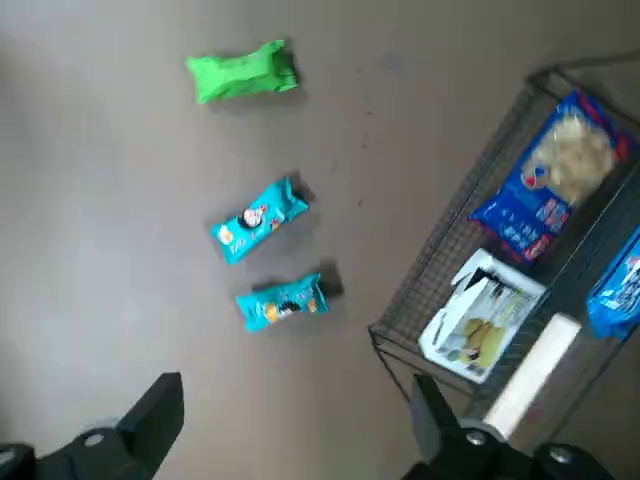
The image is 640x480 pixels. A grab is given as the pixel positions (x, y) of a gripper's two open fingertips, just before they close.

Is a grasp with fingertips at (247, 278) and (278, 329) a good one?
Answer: Yes

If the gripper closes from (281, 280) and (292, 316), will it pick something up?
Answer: Yes

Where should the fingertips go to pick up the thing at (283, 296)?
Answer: [[273, 278], [286, 322]]

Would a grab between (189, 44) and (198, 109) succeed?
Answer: No

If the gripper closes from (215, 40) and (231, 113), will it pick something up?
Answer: Yes

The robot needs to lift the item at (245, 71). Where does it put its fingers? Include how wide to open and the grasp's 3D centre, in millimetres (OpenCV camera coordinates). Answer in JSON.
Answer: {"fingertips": [[238, 54], [247, 100]], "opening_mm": 56, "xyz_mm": [-98, -207, 485]}

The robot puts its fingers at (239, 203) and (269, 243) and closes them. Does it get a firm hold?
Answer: Yes

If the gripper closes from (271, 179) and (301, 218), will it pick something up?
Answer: No

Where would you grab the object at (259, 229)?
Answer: [[244, 200], [274, 238]]

